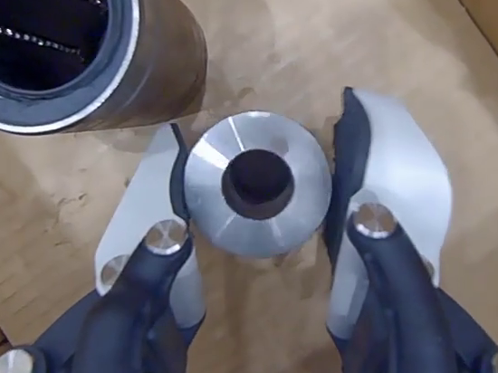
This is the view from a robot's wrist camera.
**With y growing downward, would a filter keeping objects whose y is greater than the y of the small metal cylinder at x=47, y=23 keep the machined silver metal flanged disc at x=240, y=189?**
yes

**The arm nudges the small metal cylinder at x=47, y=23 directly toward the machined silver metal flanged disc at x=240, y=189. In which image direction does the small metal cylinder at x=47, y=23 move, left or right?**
right

